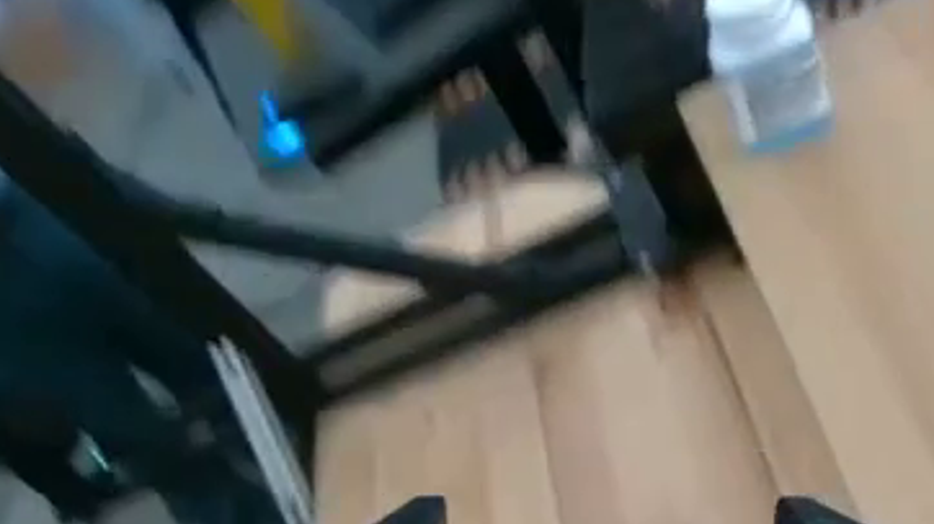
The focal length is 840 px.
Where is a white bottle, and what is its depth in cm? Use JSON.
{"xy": [762, 29], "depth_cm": 39.4}
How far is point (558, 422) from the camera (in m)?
0.598
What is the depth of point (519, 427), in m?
0.612
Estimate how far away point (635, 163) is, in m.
0.576
